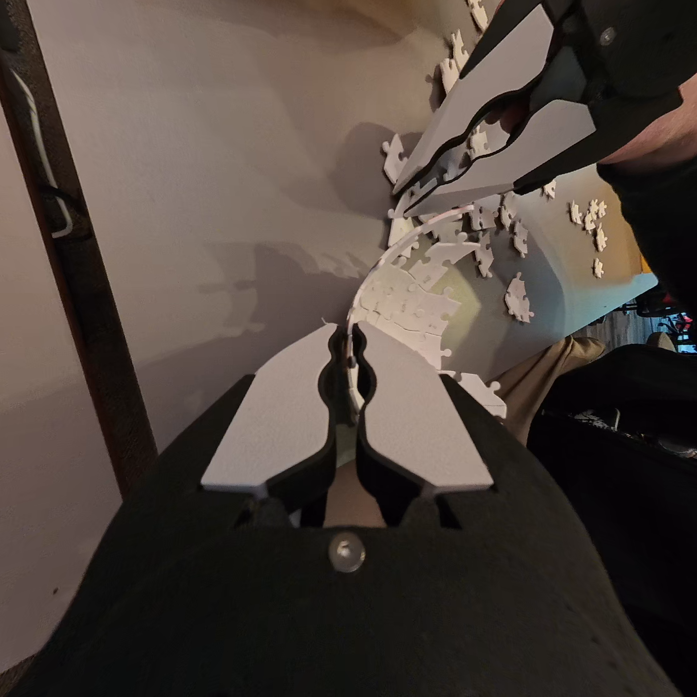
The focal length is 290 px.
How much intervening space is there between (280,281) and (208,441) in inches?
3.89

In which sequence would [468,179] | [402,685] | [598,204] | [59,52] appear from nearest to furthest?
[402,685] → [59,52] → [468,179] → [598,204]

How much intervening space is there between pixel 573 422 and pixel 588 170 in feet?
1.303

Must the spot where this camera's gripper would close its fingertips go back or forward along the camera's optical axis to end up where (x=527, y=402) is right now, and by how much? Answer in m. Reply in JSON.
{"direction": "forward", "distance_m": 0.247}

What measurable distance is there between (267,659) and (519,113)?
258mm

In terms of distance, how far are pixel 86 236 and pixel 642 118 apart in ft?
0.842

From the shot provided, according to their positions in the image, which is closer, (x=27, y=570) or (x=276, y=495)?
(x=276, y=495)

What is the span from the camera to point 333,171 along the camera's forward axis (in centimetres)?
17.2

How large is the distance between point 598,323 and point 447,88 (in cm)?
350.7

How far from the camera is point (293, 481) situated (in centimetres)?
6.6

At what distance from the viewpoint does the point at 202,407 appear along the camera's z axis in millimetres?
131

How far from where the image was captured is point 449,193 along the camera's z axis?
17.9cm

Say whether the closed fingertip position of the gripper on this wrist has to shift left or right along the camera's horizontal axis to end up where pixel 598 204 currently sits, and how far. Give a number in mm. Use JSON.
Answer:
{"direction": "right", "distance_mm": 408}

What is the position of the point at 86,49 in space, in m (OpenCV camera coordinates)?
(-0.096, -0.110, 0.107)

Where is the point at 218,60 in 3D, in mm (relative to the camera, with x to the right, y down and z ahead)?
(-60, -132, 134)

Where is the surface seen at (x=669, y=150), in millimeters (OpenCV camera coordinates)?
(216, -133, 197)

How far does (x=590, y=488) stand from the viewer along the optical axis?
28.4 cm

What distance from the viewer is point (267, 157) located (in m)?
0.148

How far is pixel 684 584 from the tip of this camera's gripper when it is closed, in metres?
0.330

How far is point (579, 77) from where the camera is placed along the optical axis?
0.152m

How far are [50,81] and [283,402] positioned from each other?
13.9 cm

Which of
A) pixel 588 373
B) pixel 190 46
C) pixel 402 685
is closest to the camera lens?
pixel 402 685

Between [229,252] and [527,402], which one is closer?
[229,252]

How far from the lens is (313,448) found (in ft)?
0.231

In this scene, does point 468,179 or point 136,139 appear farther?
point 468,179

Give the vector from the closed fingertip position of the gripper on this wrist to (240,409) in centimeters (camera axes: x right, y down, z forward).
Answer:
(-3.0, 2.7, -6.2)

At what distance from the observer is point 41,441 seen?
0.353 feet
